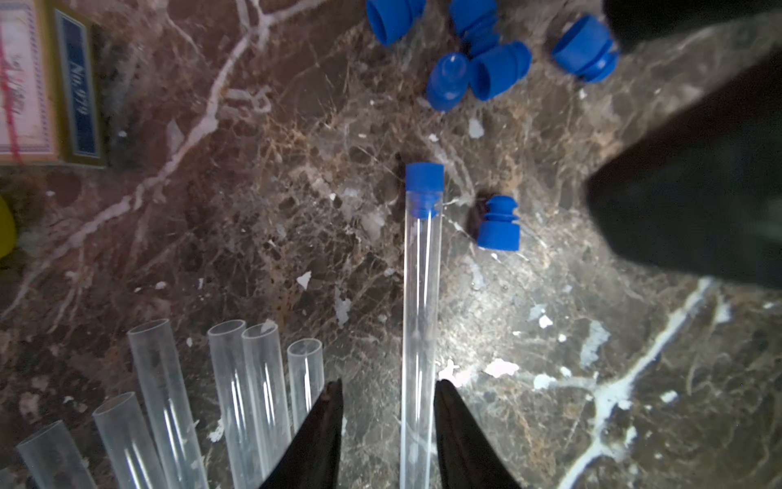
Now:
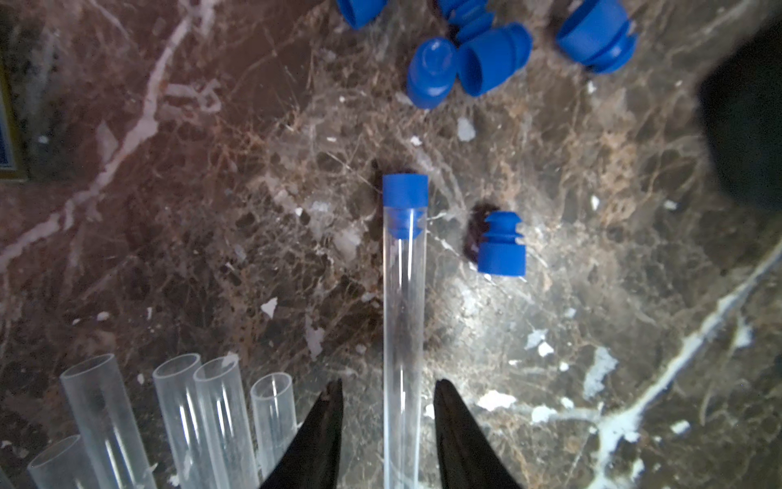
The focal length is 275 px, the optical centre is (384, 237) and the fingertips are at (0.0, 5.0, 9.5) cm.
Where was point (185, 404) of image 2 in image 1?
[231, 365]
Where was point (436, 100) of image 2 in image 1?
[451, 104]
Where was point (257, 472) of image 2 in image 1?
[290, 428]
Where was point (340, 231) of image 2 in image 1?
[367, 214]
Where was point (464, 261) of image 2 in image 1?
[473, 242]
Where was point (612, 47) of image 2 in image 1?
[598, 60]
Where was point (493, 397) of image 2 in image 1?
[499, 364]
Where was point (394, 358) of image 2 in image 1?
[412, 327]
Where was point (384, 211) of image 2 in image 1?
[406, 196]
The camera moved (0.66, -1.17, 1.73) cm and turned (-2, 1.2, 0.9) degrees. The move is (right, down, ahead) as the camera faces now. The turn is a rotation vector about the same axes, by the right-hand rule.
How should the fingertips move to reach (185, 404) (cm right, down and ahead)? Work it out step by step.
Same point in image 1: (231, 365)
Lens distortion: small
Corrected for the turn = (231, 365) rotated by (2, -1.2, -0.9) degrees = (228, 357)
Shift in y = 357 - 404 = -47 px
Pixels from centre = 357 - 237 = 120 px
Depth = (focal length * move down - pixels from centre * move ahead) / shift = (275 * (-1.17) - 120 * 1.73) / (-47) = (-321.75 - 207.6) / (-47) = -529.35 / (-47) = 11.3 cm
Right of the camera: about -8.2 cm
Down from the camera: about 6.5 cm
From the fingertips = (right, down, depth) - fingertips = (-8.2, 6.5, 11.3) - (0.0, 5.0, 9.5) = (-8.2, 1.5, 1.8) cm
Is that point where the fingertips would close? no
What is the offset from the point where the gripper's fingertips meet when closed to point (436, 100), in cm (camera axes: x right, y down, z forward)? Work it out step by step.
Same point in image 1: (451, 104)
Lens distortion: small
Corrected for the turn = (451, 104) rotated by (2, -1.2, -0.9) degrees = (444, 92)
Shift in x = 444 - 436 = 8 px, too small to triangulate
Depth by eye: about 9.0 cm
Right of the camera: about 1.7 cm
Down from the camera: about -4.2 cm
From the fingertips = (right, down, depth) - fingertips = (1.7, -4.2, 9.0) - (0.0, 5.0, 9.5) = (1.7, -9.2, -0.5) cm
Is that point where the fingertips would close? no
